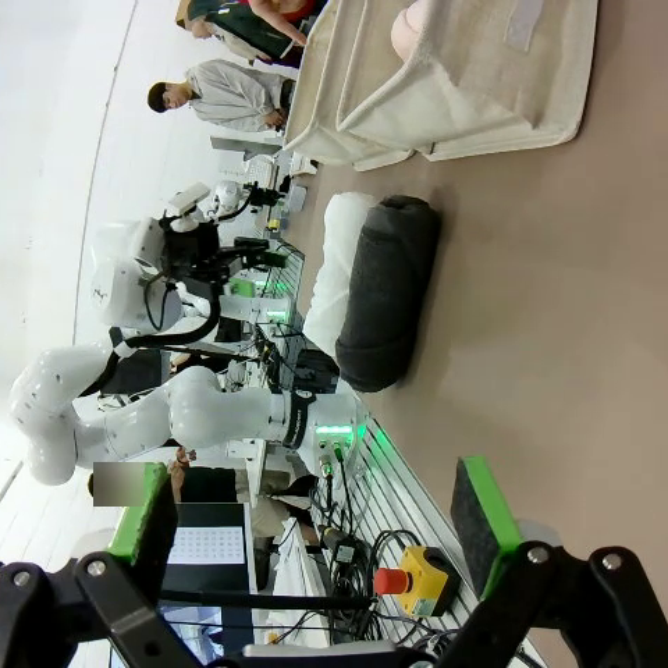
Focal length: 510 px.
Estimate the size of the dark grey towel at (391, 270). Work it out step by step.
Real size ≈ 21.3 cm
Opposite edges: (365, 392), (408, 197)
Apparent size = sqrt((408 - 365)^2 + (392 - 197)^2) = 200 px
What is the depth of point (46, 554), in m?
2.627
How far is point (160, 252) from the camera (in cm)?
71.6
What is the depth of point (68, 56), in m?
3.503
